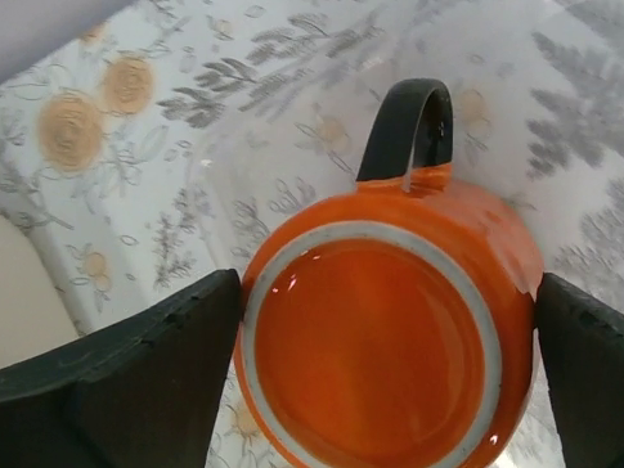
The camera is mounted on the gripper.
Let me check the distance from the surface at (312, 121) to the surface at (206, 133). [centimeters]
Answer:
5.2 centimeters
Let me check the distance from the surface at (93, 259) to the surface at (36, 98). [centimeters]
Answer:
8.6 centimeters
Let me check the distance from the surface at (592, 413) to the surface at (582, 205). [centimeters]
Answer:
11.2 centimeters
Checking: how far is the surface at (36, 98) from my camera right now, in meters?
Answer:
0.294 meters
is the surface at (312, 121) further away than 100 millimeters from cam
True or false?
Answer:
True
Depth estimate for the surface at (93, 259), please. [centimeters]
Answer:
28.9 centimeters
